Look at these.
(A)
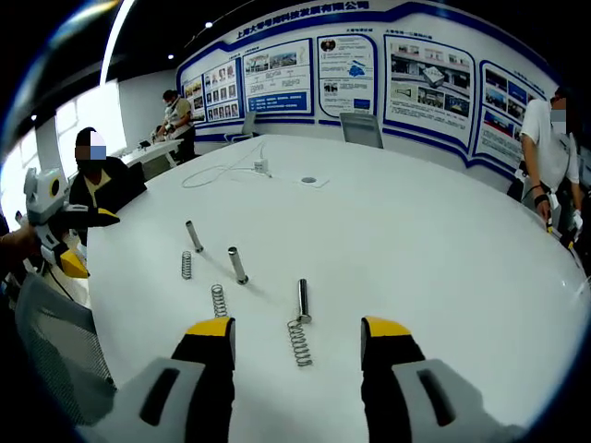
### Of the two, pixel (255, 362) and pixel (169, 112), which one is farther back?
pixel (169, 112)

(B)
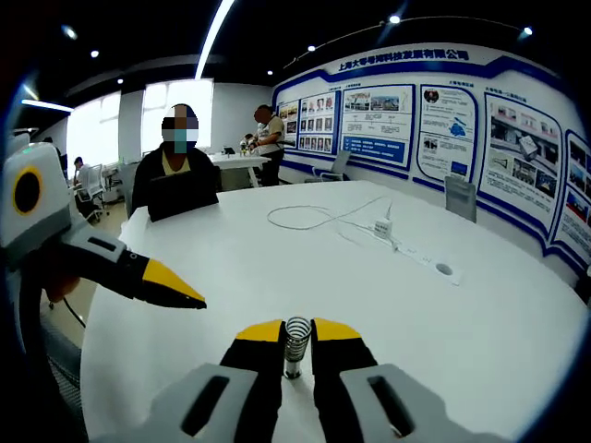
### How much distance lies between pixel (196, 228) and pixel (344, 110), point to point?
113.1 inches

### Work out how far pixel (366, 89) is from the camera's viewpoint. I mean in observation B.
80.6 inches

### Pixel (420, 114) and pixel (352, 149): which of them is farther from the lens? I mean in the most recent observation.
pixel (352, 149)

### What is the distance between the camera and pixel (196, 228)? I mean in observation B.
16.2 inches

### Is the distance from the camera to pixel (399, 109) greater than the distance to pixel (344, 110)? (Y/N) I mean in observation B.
N

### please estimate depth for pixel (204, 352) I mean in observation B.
6.0 inches

